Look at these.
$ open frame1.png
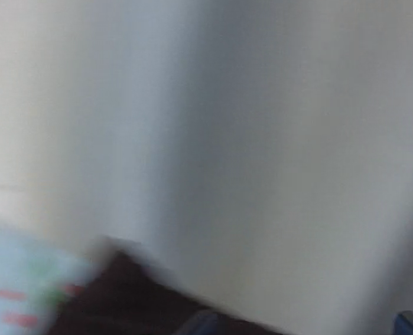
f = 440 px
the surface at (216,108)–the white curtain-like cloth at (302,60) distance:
7.4 centimeters.
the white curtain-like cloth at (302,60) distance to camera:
30.3 centimeters.
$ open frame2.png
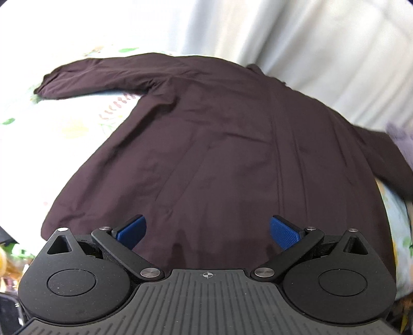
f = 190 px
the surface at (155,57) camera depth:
45.6 centimeters.
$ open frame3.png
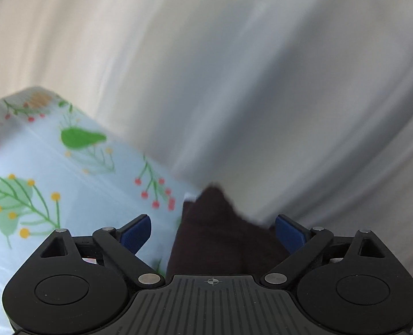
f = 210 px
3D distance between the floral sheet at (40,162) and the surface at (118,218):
15.0 centimeters.
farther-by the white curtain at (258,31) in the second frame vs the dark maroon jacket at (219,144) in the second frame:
19.0 centimeters.
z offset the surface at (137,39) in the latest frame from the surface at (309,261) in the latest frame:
23.2 centimeters.
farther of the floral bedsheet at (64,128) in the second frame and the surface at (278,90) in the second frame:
The surface at (278,90) in the second frame.
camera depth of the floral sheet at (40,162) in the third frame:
24.0 centimeters.
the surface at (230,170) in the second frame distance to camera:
29.0 centimeters.
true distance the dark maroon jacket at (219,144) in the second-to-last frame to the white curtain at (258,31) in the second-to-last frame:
49.8 centimeters.
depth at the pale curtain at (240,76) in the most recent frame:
32.4 centimeters.
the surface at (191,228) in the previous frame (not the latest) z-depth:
22.1 centimeters.
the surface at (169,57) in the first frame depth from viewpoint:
32.6 centimeters.
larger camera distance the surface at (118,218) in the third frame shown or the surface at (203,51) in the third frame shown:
The surface at (203,51) in the third frame shown.
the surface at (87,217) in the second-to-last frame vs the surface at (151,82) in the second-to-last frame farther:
The surface at (151,82) in the second-to-last frame.
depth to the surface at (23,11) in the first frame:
34.1 centimeters.
